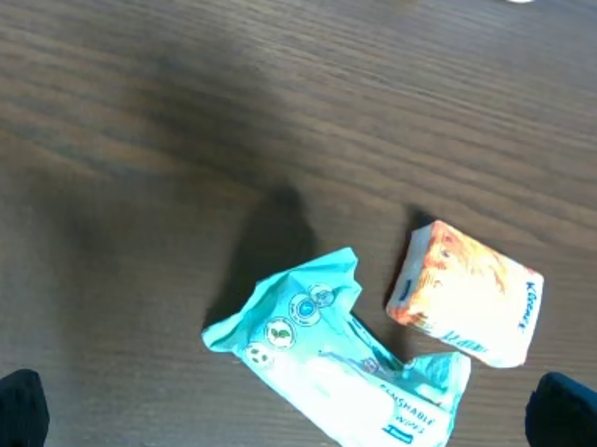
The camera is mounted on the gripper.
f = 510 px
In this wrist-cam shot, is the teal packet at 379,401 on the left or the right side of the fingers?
right
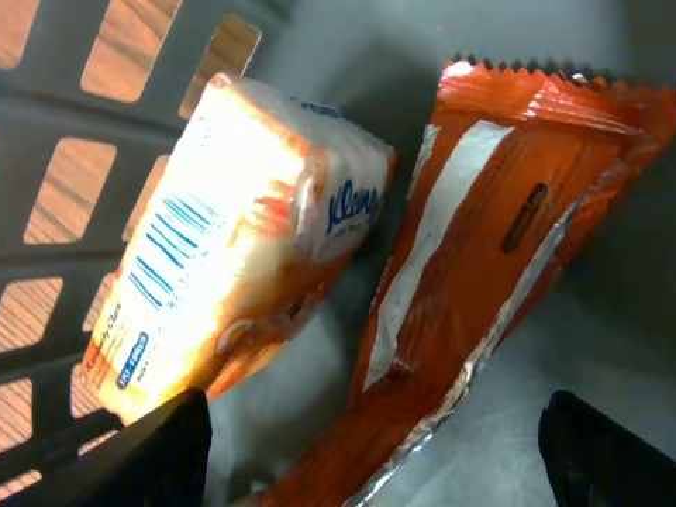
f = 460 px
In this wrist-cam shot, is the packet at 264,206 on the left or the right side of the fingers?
left
